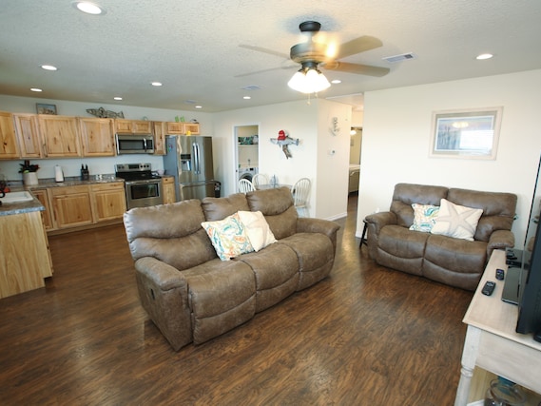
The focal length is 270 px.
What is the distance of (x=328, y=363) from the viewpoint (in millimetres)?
1990

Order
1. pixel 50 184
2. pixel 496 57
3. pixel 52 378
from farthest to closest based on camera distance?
pixel 50 184, pixel 496 57, pixel 52 378

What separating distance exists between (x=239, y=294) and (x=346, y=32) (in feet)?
7.39

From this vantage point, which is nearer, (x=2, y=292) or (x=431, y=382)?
(x=431, y=382)

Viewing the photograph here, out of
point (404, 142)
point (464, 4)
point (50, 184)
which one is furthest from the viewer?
point (50, 184)

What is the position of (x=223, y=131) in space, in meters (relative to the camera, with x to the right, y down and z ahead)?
(-1.19, -1.85, 7.12)

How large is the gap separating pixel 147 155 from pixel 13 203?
3.38m

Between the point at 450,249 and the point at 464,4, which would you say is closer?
the point at 464,4

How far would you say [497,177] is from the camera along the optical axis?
3282 millimetres

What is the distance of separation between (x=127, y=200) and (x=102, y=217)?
0.56 m

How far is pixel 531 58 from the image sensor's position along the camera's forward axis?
253 cm

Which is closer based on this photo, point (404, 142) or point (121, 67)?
point (121, 67)

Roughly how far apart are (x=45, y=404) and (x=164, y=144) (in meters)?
5.44

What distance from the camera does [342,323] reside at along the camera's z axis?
7.98ft

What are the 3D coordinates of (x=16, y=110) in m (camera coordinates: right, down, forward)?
(-4.50, -1.64, 5.04)

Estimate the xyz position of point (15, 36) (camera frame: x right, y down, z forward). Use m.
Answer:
(-2.00, -1.31, 2.24)

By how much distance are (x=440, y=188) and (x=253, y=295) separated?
2883 mm

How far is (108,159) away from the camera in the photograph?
6004 mm

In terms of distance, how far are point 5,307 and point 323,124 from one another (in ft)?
16.3

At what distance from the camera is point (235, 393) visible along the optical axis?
178 cm

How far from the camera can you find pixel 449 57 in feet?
8.40

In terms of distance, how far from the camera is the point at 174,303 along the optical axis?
6.71ft

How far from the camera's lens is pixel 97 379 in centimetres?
191
